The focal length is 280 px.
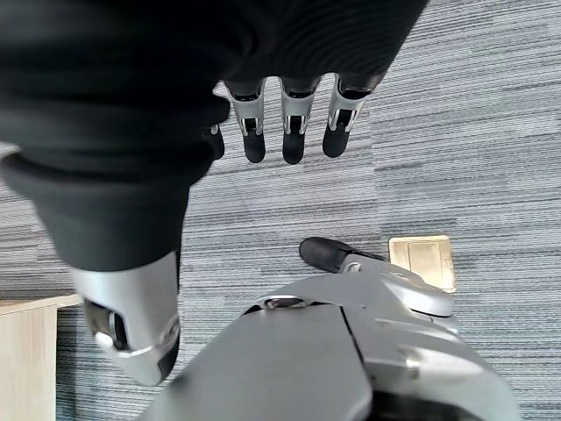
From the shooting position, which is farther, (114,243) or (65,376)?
(65,376)

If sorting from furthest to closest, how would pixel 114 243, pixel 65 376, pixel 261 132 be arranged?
pixel 65 376
pixel 261 132
pixel 114 243

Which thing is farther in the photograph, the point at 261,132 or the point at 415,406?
the point at 261,132

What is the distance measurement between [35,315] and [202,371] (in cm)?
64.0

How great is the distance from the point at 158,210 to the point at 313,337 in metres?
0.083

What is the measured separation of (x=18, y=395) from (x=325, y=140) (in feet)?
2.289

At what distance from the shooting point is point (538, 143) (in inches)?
20.56

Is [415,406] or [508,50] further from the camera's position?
[508,50]

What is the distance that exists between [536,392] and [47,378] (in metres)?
0.934

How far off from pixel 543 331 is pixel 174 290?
0.696 meters

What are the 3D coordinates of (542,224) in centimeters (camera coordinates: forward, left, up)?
(51.1, -50.9, -0.3)

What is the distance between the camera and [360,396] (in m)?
0.079

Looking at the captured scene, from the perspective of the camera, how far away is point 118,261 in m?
0.066

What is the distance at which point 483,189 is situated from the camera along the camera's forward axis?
1.756 feet

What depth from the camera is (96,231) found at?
61 millimetres

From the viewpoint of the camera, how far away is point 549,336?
1.626ft

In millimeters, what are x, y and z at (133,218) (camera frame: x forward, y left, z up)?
(63, 30, 1)

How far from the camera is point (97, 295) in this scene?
2.76 inches

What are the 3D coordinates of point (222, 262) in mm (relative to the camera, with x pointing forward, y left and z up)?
(619, 101, -88)

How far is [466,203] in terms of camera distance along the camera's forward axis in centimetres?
53.9

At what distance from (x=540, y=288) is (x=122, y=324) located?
69.6 centimetres

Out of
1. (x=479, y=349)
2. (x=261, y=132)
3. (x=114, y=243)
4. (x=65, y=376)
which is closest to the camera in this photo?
(x=114, y=243)

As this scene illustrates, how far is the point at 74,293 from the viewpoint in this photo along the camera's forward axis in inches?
28.02
